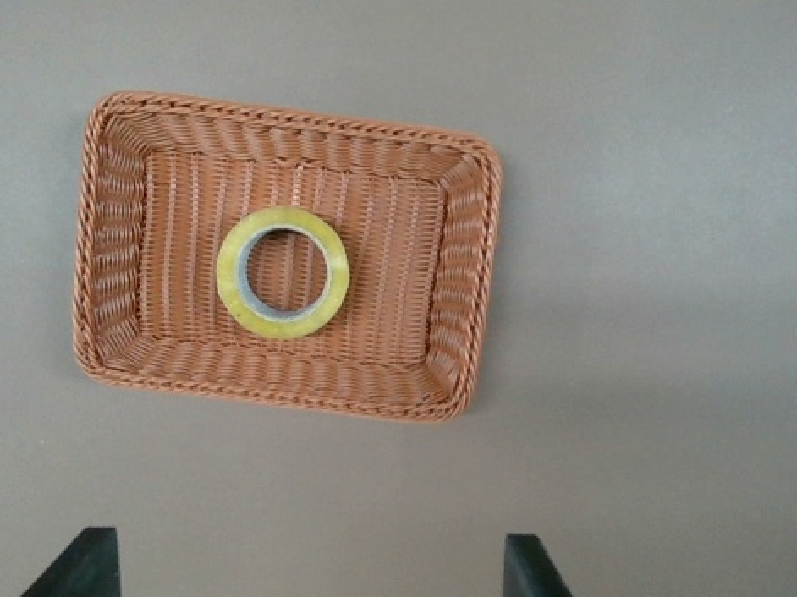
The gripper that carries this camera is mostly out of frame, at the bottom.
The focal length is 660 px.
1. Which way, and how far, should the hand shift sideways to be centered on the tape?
left: 6.4 centimetres
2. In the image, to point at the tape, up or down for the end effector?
up
